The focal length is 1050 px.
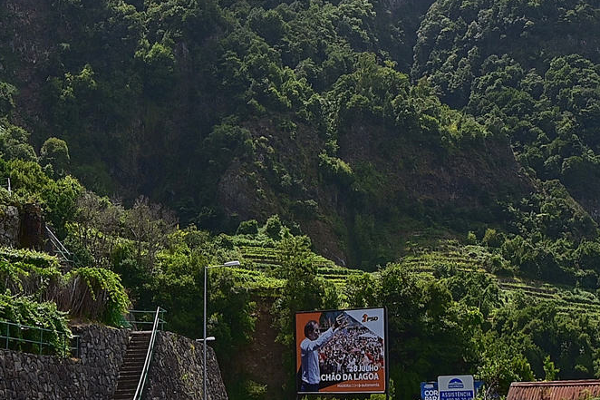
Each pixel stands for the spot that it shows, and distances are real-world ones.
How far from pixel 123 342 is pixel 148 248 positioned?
121ft

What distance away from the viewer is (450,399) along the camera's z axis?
34.1 m

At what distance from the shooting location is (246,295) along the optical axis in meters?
72.1

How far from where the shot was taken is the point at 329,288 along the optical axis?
243 feet

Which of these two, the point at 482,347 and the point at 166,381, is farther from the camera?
the point at 482,347

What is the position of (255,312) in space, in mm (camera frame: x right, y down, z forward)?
(-3033, 7516, 72191)

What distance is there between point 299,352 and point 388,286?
51259 mm

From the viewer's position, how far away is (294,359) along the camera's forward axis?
72.1 meters

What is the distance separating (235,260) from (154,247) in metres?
33.8

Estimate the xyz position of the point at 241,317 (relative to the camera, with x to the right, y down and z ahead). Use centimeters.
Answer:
(-386, 771, 7064)

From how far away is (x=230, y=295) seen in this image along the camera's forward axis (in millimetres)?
71310

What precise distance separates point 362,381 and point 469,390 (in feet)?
50.5

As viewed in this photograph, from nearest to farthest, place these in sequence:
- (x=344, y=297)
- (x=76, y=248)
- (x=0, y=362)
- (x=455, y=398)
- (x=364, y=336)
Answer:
(x=364, y=336) < (x=0, y=362) < (x=455, y=398) < (x=76, y=248) < (x=344, y=297)

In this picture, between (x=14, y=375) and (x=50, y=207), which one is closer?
(x=14, y=375)

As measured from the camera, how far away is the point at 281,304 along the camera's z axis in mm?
71821

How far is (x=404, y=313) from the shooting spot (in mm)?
71008

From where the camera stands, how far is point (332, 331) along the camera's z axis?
66.9ft

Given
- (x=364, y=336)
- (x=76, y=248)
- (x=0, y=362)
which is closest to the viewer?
(x=364, y=336)

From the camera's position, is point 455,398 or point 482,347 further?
point 482,347

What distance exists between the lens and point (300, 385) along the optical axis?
67.1 feet

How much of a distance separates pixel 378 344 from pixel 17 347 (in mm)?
13810

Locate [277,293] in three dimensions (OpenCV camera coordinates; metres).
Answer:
(-1.55, 6.44, 74.41)

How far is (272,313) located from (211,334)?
753 centimetres
